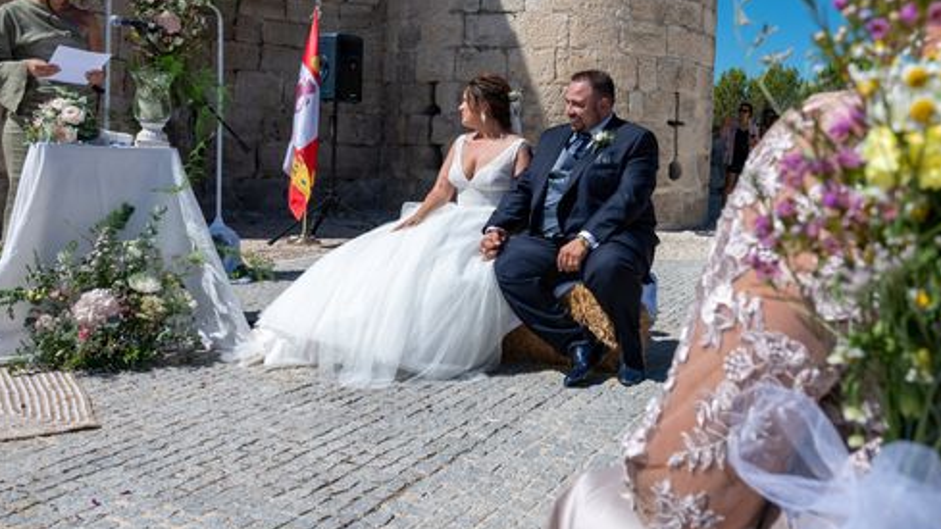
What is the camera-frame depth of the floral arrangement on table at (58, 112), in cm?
428.5
